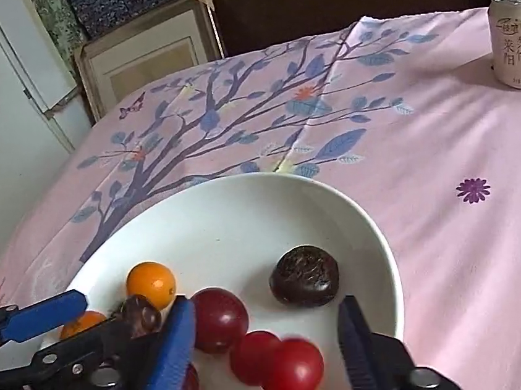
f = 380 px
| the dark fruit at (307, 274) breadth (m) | 0.040 |
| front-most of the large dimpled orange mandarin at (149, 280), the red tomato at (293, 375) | red tomato |
